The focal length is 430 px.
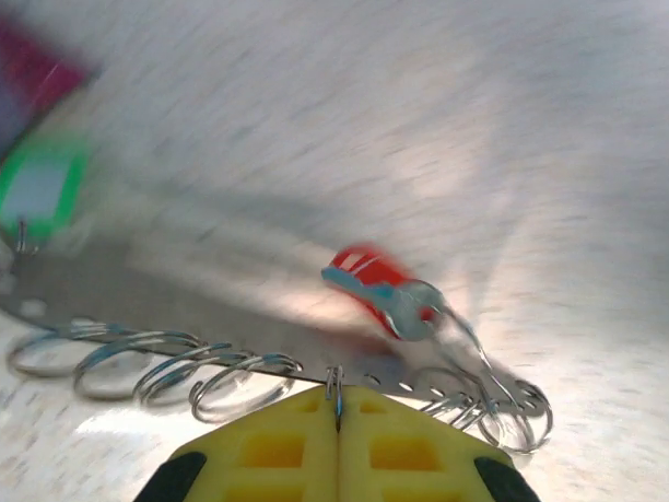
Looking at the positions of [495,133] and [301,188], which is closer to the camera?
[301,188]

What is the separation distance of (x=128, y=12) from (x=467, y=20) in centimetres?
14.5

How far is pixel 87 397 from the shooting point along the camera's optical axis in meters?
0.151

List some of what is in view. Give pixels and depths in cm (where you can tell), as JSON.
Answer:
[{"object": "keyring", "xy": [122, 343]}, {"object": "green tag", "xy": [33, 194], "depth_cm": 14.3}, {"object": "red key", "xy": [372, 284], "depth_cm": 18.6}]

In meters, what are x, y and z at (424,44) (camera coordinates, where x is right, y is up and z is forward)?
(0.041, 0.093, 0.191)

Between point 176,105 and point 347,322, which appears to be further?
point 347,322

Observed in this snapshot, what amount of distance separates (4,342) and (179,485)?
12.5cm

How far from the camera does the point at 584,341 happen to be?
23.2 centimetres

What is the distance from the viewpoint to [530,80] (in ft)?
0.694

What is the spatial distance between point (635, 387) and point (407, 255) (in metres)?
0.173

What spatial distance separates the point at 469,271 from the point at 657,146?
147 millimetres

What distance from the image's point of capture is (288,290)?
0.573ft

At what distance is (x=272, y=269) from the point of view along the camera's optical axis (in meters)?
0.172

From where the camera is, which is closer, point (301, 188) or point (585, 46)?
point (301, 188)

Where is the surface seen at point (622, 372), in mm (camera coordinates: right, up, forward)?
(166, -70, 243)

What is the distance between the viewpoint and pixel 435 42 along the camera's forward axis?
7.58 inches

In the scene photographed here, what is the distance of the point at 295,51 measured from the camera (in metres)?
0.171

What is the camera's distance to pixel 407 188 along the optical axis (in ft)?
0.626
